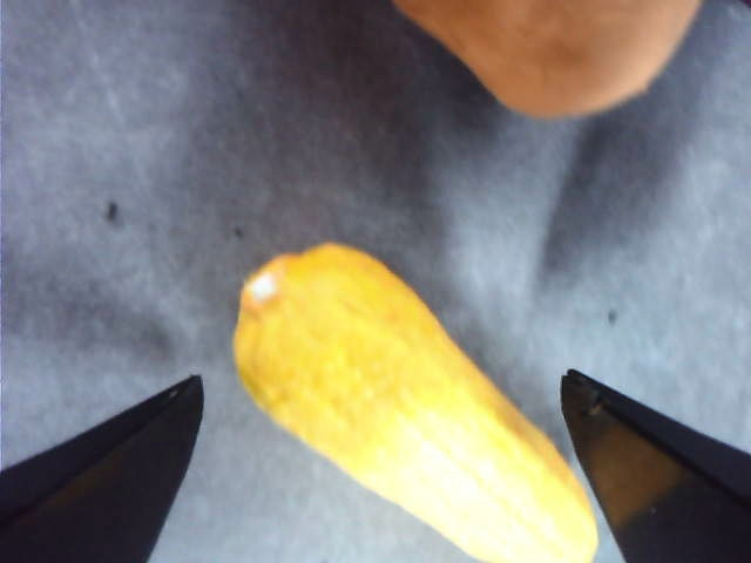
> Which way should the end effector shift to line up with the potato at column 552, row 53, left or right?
Right
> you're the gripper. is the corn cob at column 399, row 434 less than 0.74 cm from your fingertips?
No
